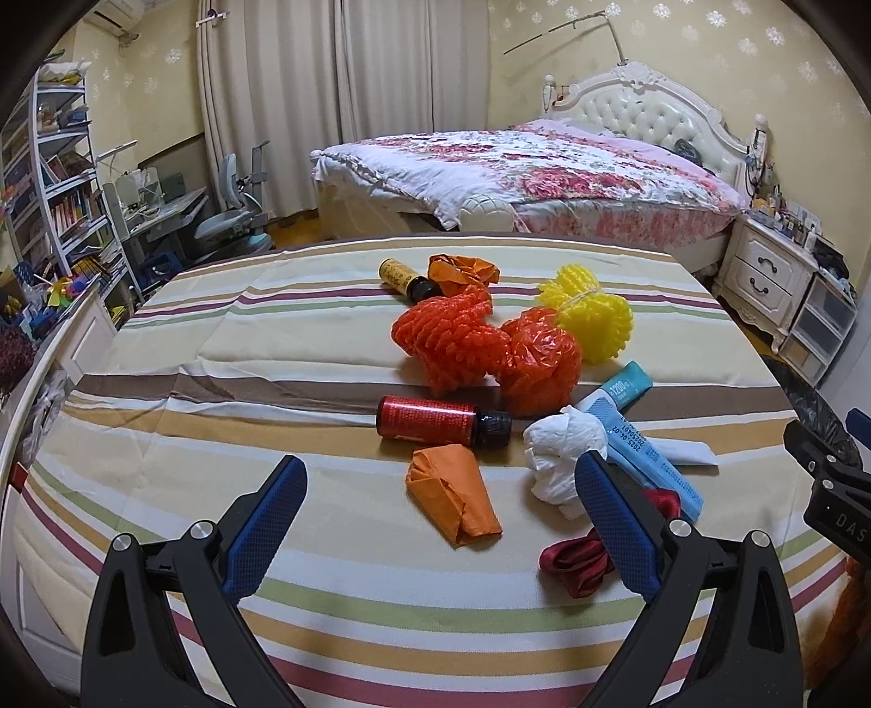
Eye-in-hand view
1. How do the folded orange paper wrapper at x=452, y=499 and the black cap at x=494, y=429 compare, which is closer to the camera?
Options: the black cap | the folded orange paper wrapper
the folded orange paper wrapper
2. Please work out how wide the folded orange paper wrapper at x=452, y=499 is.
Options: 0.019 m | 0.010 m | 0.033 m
0.033 m
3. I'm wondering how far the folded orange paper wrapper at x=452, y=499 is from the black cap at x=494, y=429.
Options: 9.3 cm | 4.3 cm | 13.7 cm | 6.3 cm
4.3 cm
